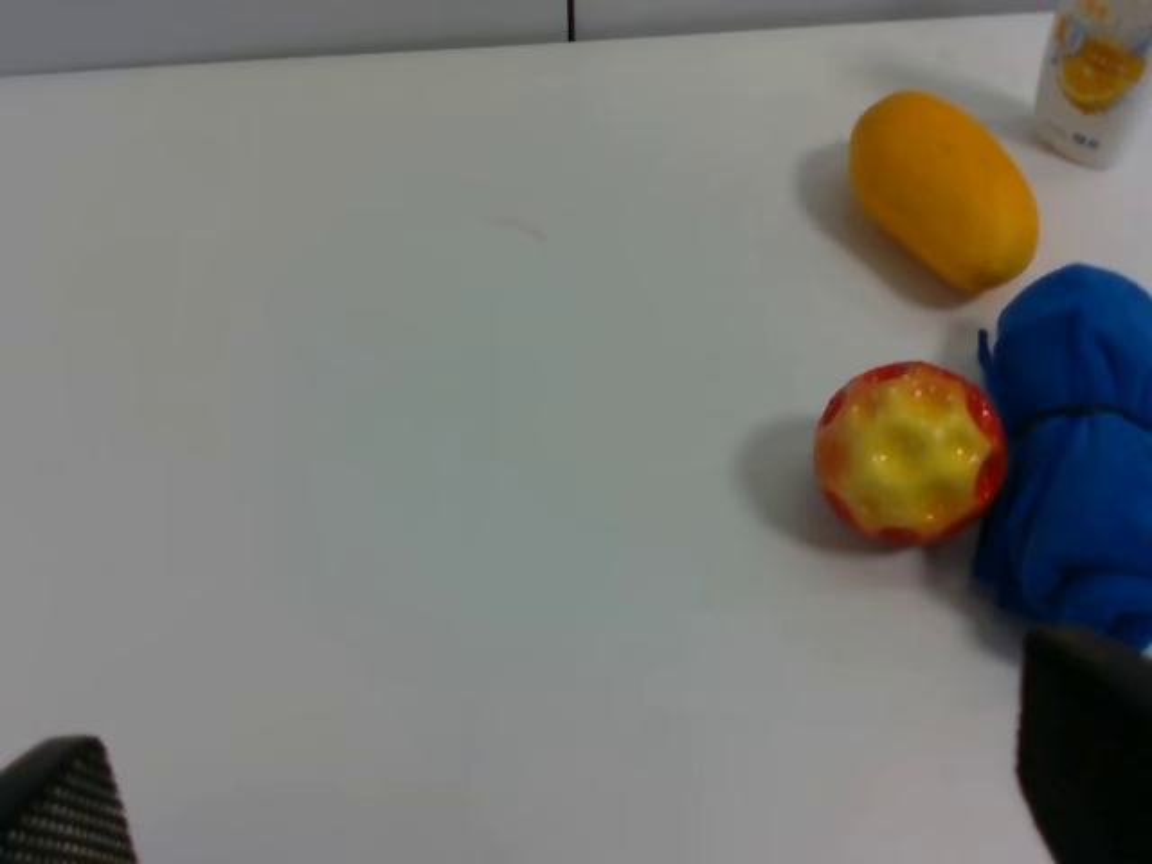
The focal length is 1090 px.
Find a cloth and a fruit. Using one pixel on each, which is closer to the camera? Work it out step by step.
Cloth: pixel (1066, 535), depth ~ 38.5 cm
Fruit: pixel (938, 180), depth ~ 50.2 cm
Depths: 38.5 < 50.2
Answer: cloth
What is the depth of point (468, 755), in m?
0.384
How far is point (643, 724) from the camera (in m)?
0.392
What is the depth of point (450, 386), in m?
0.492
